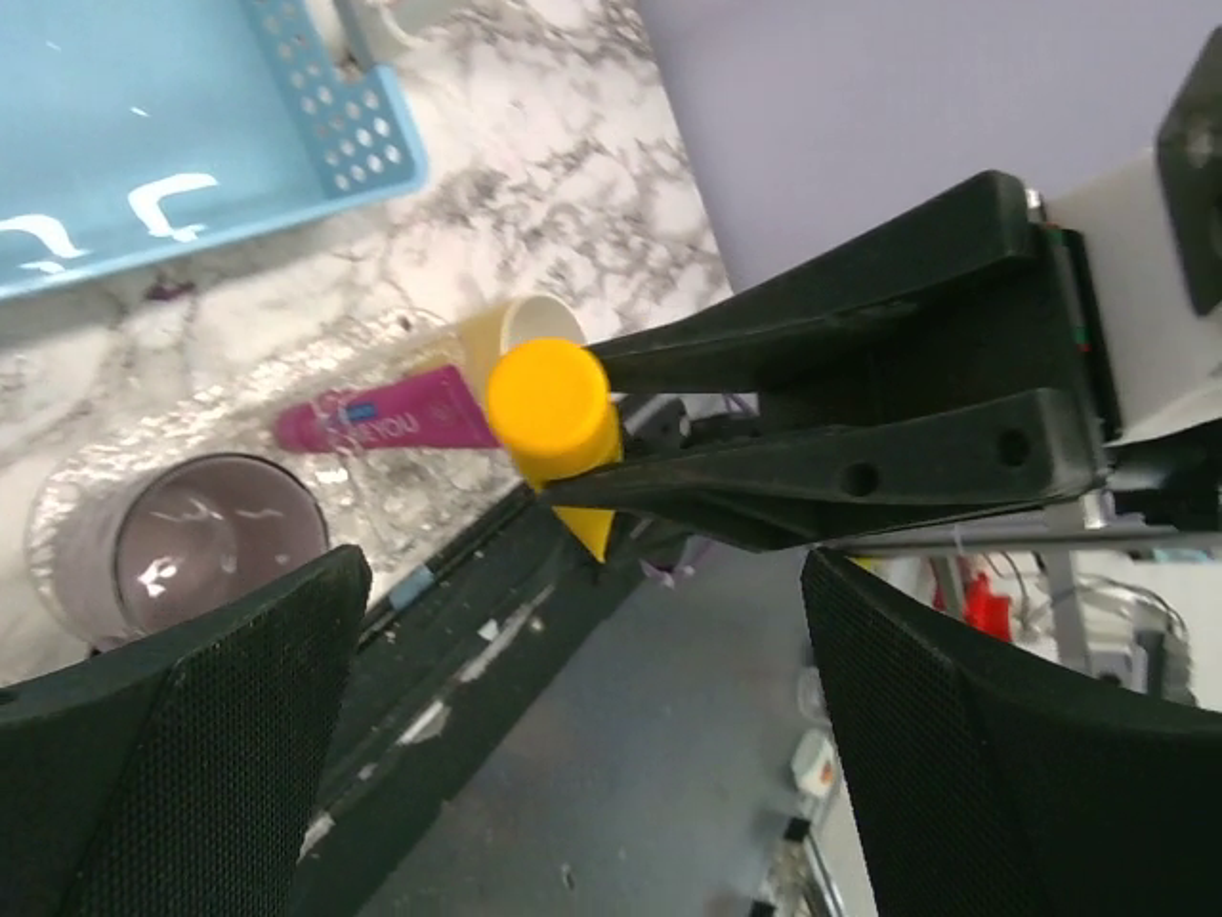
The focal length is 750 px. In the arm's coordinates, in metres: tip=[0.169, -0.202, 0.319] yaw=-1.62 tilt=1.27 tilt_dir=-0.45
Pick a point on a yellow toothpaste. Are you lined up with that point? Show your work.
Yellow toothpaste: pixel (554, 415)
Spot straight below the gripper: (77, 593)
Offset right in the image: about 0.005 m
Offset up in the image: about 0.033 m
Image right, in the arm's axes = (cos(yaw), sin(yaw)) = (cos(-1.62), sin(-1.62)) = (-0.049, -0.999)
Image up, in the arm's axes = (-sin(yaw), cos(yaw)) = (0.999, -0.049)
Move = offset right * image right + offset up * image up = 0.005 * (-0.049, -0.999) + 0.033 * (0.999, -0.049) = (0.033, -0.007) m
Target = tip + move = (0.169, -0.202) + (0.033, -0.007) = (0.202, -0.209) m
Length of the move = sqrt(0.033^2 + (-0.007)^2) = 0.034 m
Lined up (within 0.02 m)? 0.034 >= 0.02, so no
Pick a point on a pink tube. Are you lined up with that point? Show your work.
Pink tube: pixel (426, 409)
Spot straight below the gripper: (77, 593)
Offset right in the image: about 0.092 m
Offset up in the image: about 0.084 m
Image right, in the arm's axes = (cos(yaw), sin(yaw)) = (cos(-1.62), sin(-1.62)) = (-0.049, -0.999)
Image up, in the arm's axes = (-sin(yaw), cos(yaw)) = (0.999, -0.049)
Move = offset right * image right + offset up * image up = 0.092 * (-0.049, -0.999) + 0.084 * (0.999, -0.049) = (0.079, -0.096) m
Target = tip + move = (0.169, -0.202) + (0.079, -0.096) = (0.248, -0.298) m
Length of the move = sqrt(0.079^2 + (-0.096)^2) = 0.124 m
Lined up (within 0.02 m)? 0.124 >= 0.02, so no
